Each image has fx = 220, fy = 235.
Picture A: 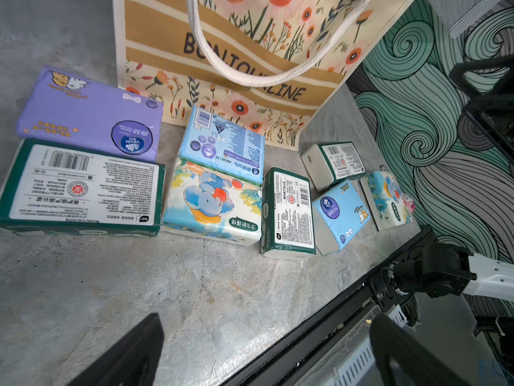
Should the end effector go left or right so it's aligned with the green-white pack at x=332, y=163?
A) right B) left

A

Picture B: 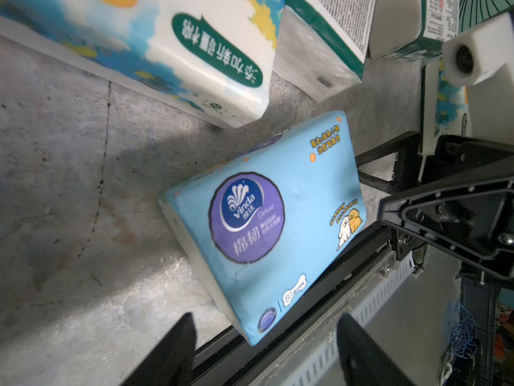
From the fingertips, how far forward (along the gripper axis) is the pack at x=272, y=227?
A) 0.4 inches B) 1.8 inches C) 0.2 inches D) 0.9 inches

B

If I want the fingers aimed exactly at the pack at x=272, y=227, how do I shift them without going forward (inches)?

0.2 inches to the right and 0.6 inches up

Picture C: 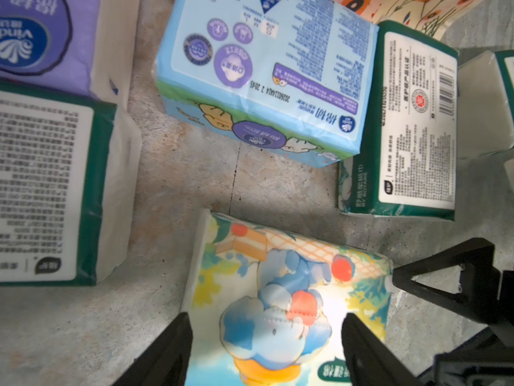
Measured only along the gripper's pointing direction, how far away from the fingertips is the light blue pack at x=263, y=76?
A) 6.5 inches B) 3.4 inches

B

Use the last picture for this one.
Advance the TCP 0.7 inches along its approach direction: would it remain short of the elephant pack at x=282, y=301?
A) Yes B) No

A

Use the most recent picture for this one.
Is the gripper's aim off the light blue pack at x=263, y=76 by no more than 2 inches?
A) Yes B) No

B

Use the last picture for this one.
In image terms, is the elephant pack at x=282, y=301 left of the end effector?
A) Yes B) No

B

